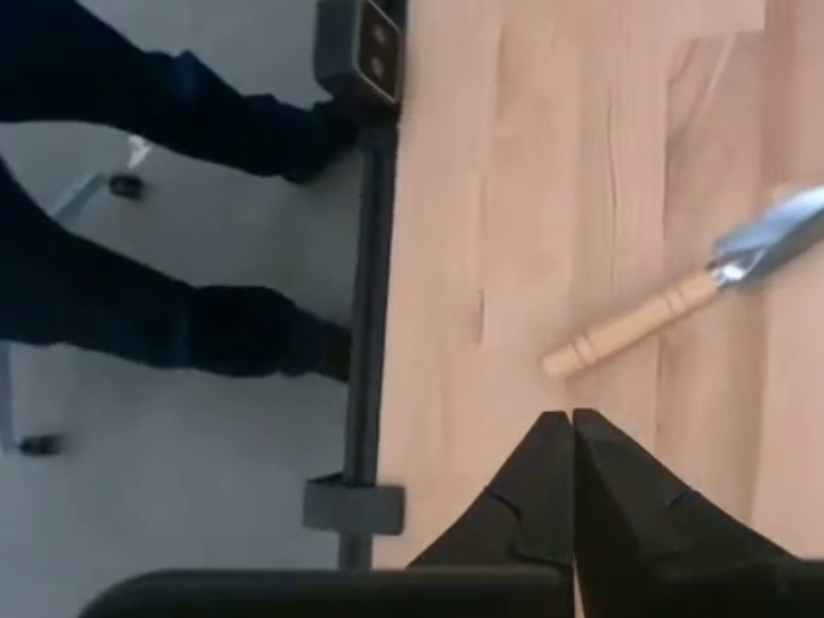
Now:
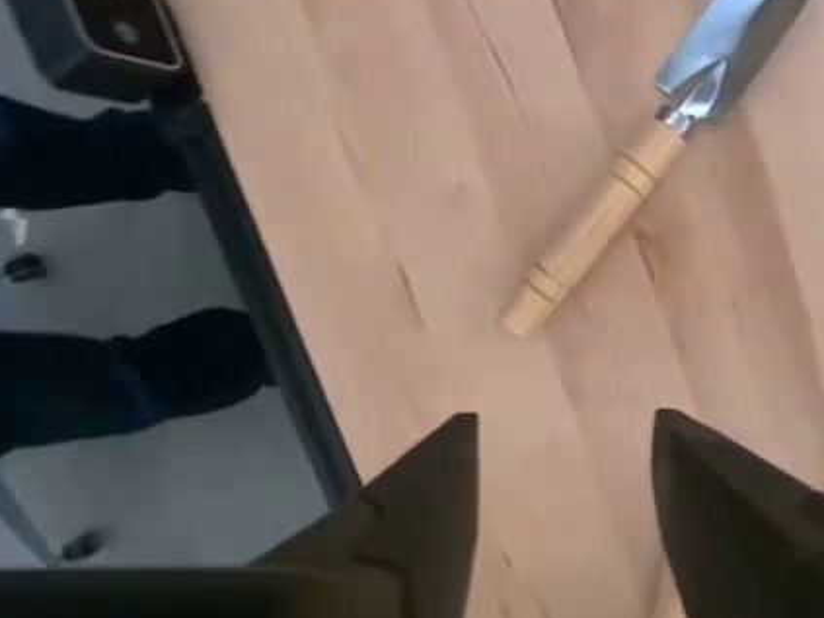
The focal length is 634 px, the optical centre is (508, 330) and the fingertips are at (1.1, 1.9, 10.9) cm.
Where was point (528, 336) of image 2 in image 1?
[556, 379]
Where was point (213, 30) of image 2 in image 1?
[426, 89]
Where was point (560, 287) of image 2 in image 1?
[592, 354]
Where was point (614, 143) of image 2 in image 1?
[670, 273]
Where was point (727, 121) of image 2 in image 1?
[751, 289]
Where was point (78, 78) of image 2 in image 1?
[333, 82]
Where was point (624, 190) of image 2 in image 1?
[664, 306]
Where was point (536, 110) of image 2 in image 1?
[625, 230]
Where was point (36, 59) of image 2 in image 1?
[314, 61]
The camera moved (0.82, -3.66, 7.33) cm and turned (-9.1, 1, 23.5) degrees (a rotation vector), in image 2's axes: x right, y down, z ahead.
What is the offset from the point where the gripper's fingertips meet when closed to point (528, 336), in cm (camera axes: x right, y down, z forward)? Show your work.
Same point in image 1: (556, 379)
Lens distortion: small
Without the rotation = (556, 379) rotated by (9.1, -1, -23.5) degrees = (540, 260)
Disparity in y = 260 − 336 = -76 px
Pixels from centre = 260 − 330 = -70 px
Depth = (focal length × move down − pixels from centre × move ahead) / disparity = (634 × (-3.66) − (-70) × 7.33) / (-76) = (-2320.44 − (-513.1)) / (-76) = -1807.34 / (-76) = 23.8 cm
Right of the camera = (x − centre x) × depth / focal length = (528 − 508) × 23.8 / 634 = 0.8 cm
Down from the camera = (y − centre y) × depth / focal length = (336 − 330) × 23.8 / 634 = 0.2 cm
Offset = (right, down, depth) − fingertips = (0.8, 0.2, 23.8) − (1.1, 1.9, 10.9) = (-0.3, -1.7, 12.9) cm
If I closed now, would that point be between the fingertips? no
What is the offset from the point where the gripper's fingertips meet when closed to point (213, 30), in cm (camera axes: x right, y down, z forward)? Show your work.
Same point in image 1: (426, 89)
Lens distortion: small
Without the rotation = (426, 89) rotated by (9.1, -1, -23.5) degrees = (291, 28)
Disparity in x = 291 − 213 = 78 px
Pixels from centre = 291 − 508 = -217 px
Depth = (focal length × move right − pixels from centre × move ahead) / disparity = (634 × 0.82 − (-217) × 7.33) / 78 = (519.88 − (-1590.61)) / 78 = 2110.49 / 78 = 27.1 cm
Right of the camera ≈ -12.8 cm
Down from the camera ≈ -13.0 cm
Offset = (right, down, depth) − fingertips = (-12.8, -13.0, 27.1) − (1.1, 1.9, 10.9) = (-13.9, -14.9, 16.2) cm
If I closed now, would that point be between the fingertips? no
